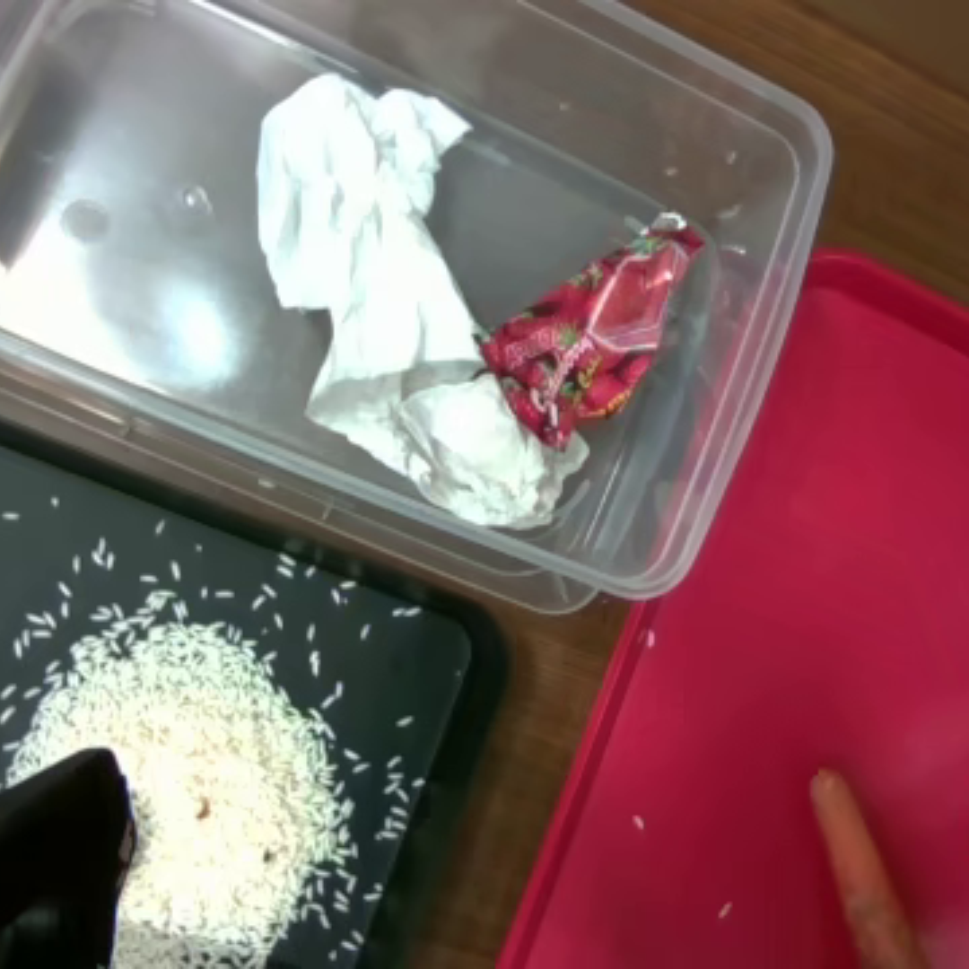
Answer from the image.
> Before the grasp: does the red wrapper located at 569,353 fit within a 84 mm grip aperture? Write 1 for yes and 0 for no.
1
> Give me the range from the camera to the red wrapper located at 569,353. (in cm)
35 cm
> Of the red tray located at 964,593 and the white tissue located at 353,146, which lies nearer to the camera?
The white tissue
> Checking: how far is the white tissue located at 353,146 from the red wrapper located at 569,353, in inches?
5 in
